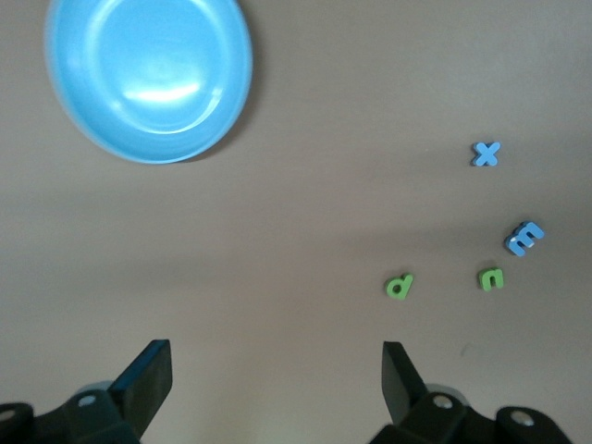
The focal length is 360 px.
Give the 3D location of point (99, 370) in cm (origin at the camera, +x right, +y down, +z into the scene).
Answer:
(-26.3, 19.0, 46.8)

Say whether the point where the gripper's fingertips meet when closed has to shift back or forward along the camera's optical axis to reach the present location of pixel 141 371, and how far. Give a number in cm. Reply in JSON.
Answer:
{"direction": "back", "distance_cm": 4.1}

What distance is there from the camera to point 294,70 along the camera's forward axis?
14.35 inches

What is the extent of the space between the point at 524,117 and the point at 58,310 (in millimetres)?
584

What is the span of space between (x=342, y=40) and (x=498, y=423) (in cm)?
35.2

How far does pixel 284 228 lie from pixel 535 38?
316 mm

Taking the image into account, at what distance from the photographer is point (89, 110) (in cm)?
36.8

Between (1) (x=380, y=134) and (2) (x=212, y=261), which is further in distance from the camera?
(2) (x=212, y=261)

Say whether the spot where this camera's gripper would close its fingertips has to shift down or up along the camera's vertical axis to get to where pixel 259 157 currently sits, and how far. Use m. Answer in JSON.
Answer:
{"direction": "up", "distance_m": 0.136}

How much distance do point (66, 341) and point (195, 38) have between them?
1.325 feet

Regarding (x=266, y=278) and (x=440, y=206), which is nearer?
(x=440, y=206)

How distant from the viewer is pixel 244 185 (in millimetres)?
397

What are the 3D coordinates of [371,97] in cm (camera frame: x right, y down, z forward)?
(7.5, -13.2, 36.8)

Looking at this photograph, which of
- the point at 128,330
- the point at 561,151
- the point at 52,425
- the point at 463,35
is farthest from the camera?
the point at 128,330

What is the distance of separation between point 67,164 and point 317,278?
311 millimetres

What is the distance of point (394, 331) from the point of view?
436 millimetres

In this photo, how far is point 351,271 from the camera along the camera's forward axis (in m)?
0.42

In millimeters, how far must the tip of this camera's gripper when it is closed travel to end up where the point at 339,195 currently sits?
256

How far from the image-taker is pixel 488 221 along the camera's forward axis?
0.40 m

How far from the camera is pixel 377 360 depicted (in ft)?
1.47

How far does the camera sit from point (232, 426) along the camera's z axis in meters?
0.48

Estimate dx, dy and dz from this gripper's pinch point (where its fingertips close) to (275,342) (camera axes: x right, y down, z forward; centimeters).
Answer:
(-1.9, 8.3, 28.2)

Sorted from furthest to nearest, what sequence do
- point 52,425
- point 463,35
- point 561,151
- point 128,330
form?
point 128,330 → point 561,151 → point 463,35 → point 52,425

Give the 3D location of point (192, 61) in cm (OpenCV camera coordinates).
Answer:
(-10.7, -16.6, 35.9)

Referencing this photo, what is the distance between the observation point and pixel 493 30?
348 millimetres

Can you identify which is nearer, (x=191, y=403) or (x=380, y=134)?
(x=380, y=134)

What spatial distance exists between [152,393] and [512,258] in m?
0.41
